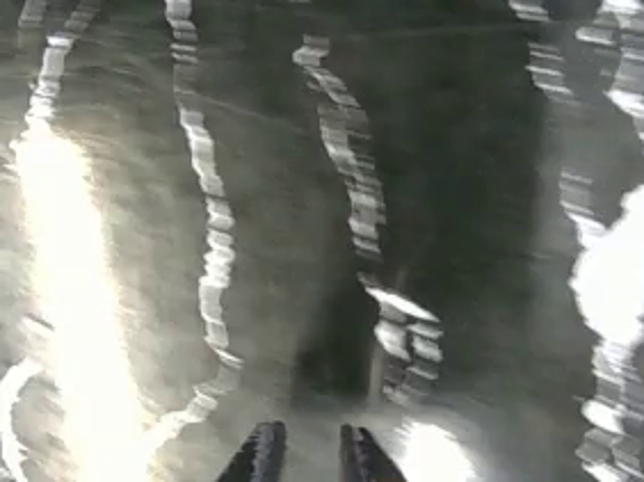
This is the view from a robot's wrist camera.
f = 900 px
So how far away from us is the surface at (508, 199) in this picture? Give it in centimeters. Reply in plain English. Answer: The camera is separated from the surface at (508, 199) by 14.9 centimeters.
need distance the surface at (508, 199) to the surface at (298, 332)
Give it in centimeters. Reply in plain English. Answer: distance from the surface at (508, 199) to the surface at (298, 332) is roughly 4.2 centimeters
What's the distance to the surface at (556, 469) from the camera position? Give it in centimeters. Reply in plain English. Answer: The surface at (556, 469) has a depth from the camera of 16.1 centimeters.
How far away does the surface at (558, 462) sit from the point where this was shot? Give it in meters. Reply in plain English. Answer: The estimated depth of the surface at (558, 462) from the camera is 0.161 meters.
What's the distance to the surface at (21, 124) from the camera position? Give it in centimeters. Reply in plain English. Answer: In this image, the depth of the surface at (21, 124) is roughly 15.0 centimeters.
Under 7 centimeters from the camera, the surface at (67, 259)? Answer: no
